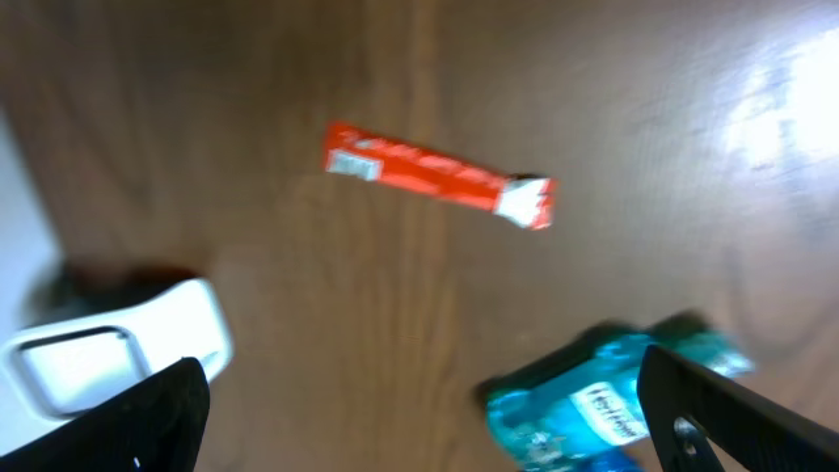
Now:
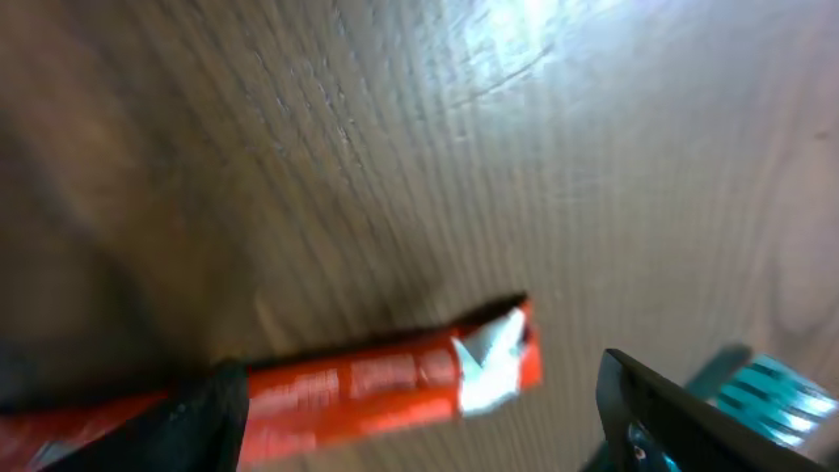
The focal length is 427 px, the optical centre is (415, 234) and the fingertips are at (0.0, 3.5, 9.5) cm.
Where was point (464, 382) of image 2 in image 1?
[503, 193]
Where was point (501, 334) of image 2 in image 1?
[530, 184]
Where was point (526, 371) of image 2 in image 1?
[542, 208]
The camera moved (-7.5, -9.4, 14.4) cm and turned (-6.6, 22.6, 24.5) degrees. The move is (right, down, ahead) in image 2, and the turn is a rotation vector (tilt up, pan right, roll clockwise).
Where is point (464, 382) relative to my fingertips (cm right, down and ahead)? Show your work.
Same point in image 1: (503, 193)
Lens distortion: small
With the camera's turn undone = (503, 193) rotated by (6.6, -22.6, -24.5) degrees = (301, 146)
Shift in y = 146 − 382 = -236 px
Pixels from centre = 146 − 234 = -88 px
Depth = (focal length × move down − pixels from centre × move ahead) / shift = (427 × (-9.4) − (-88) × 14.4) / (-236) = (-4013.8 − (-1267.2)) / (-236) = -2746.6 / (-236) = 11.6 cm
Right of the camera = (x − centre x) × depth / focal length = (464 − 415) × 11.6 / 427 = 1.3 cm
Down from the camera = (y − centre y) × depth / focal length = (382 − 234) × 11.6 / 427 = 4.0 cm
Offset = (right, down, depth) − fingertips = (1.3, 4.0, 11.6) − (0.0, 3.5, 9.5) = (1.3, 0.5, 2.1) cm
If I closed now, would that point be between the fingertips? no
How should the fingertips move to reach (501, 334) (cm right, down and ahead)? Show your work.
Same point in image 1: (530, 184)
Lens distortion: small
With the camera's turn undone = (530, 184) rotated by (6.6, -22.6, -24.5) degrees = (322, 127)
Shift in y = 127 − 334 = -207 px
Pixels from centre = 127 − 234 = -107 px
Depth = (focal length × move down − pixels from centre × move ahead) / shift = (427 × (-9.4) − (-107) × 14.4) / (-207) = (-4013.8 − (-1540.8)) / (-207) = -2473 / (-207) = 11.9 cm
Right of the camera = (x − centre x) × depth / focal length = (501 − 415) × 11.9 / 427 = 2.4 cm
Down from the camera = (y − centre y) × depth / focal length = (334 − 234) × 11.9 / 427 = 2.8 cm
Offset = (right, down, depth) − fingertips = (2.4, 2.8, 11.9) − (0.0, 3.5, 9.5) = (2.4, -0.7, 2.4) cm
If I closed now, would that point be between the fingertips? no
